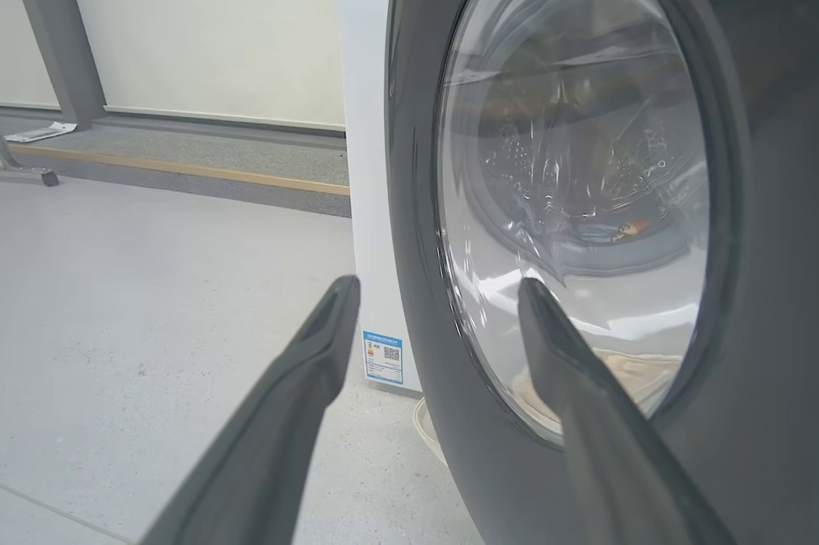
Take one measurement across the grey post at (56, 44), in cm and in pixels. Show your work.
Physical size ≈ 16.3 cm
Endpoints: (39, 50), (85, 35)
Size in the image = √((85 - 39)² + (50 - 35)²) = 48 px
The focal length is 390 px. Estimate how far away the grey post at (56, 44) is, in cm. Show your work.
Distance from the camera = focal length × physical size / size in the image = 390 × 16.3 / 48 = 132.4 cm
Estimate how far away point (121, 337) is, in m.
0.828
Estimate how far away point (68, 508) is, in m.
0.535
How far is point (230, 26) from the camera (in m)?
1.318
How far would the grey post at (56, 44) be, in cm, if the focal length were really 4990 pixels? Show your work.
Distance from the camera = focal length × physical size / size in the image = 4990 × 16.3 / 48 = 1694.5 cm
